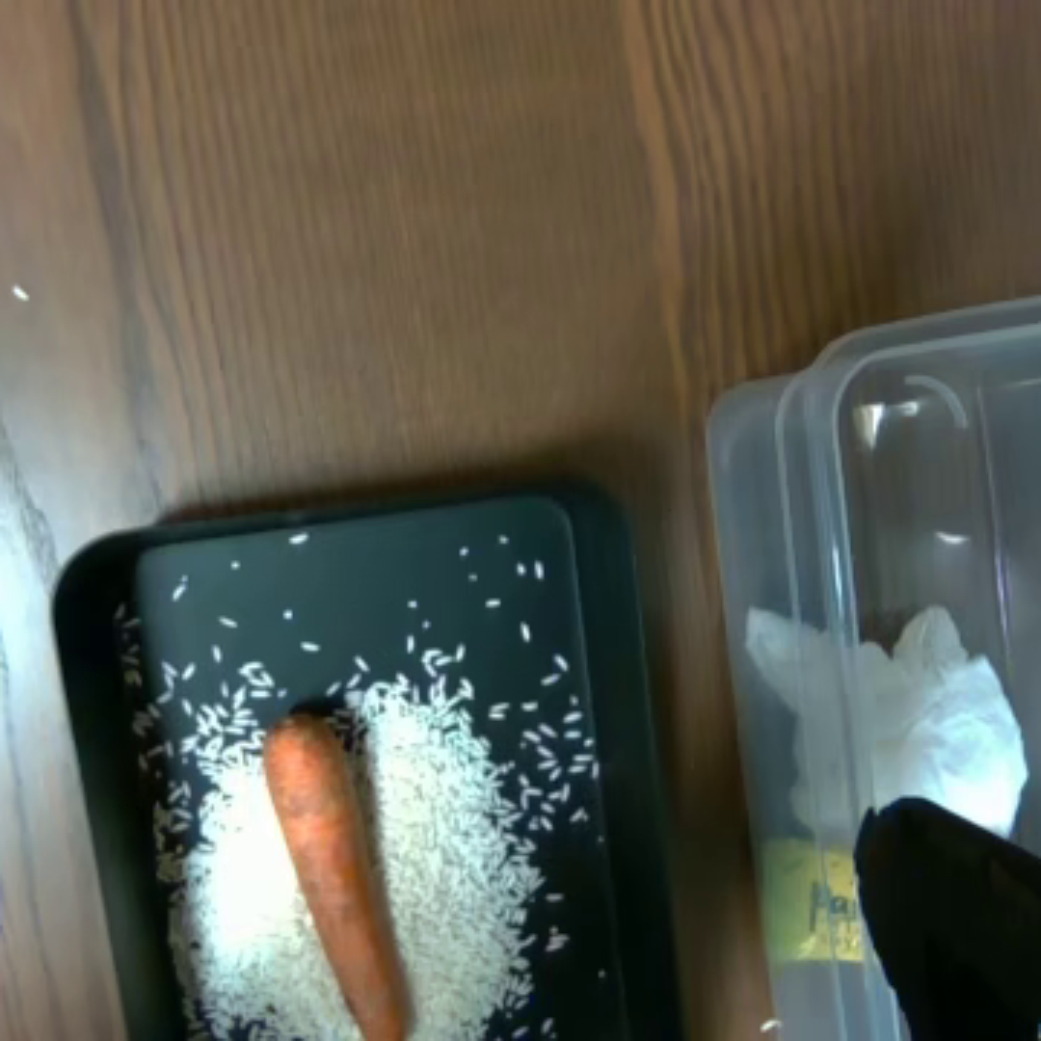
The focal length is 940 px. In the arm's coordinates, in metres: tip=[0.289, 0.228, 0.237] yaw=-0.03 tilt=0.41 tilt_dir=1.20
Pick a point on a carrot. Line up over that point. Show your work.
Carrot: at (307, 779)
Where the gripper would land: (319, 565)
Offset right in the image ≈ -0.005 m
Offset up in the image ≈ -0.069 m
Image right, in the arm's axes = (cos(yaw), sin(yaw)) = (cos(-0.03), sin(-0.03)) = (1.000, -0.030)
Image up, in the arm's axes = (-sin(yaw), cos(yaw)) = (0.030, 1.000)
Move = offset right · image right + offset up · image up = -0.005 · (1.000, -0.030) + (-0.069) · (0.030, 1.000) = (-0.007, -0.069) m
Target = tip + move = (0.289, 0.228) + (-0.007, -0.069) = (0.282, 0.159) m
Length of the move = √((-0.007)² + (-0.069)²) = 0.069 m
Lined up to begin with (within 0.02 m)? 0.069 ≥ 0.02, so no
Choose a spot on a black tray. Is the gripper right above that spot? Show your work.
Black tray: at (377, 562)
Where the gripper would land: (319, 565)
Offset right in the image ≈ 0.021 m
Offset up in the image ≈ 0.002 m
Image right, in the arm's axes = (cos(yaw), sin(yaw)) = (cos(-0.03), sin(-0.03)) = (1.000, -0.030)
Image up, in the arm's axes = (-sin(yaw), cos(yaw)) = (0.030, 1.000)
Move = offset right · image right + offset up · image up = 0.021 · (1.000, -0.030) + 0.002 · (0.030, 1.000) = (0.021, 0.001) m
Target = tip + move = (0.289, 0.228) + (0.021, 0.001) = (0.310, 0.229) m
Length of the move = √(0.021² + 0.001²) = 0.021 m
Lined up (within 0.02 m)? 0.021 ≥ 0.02, so no
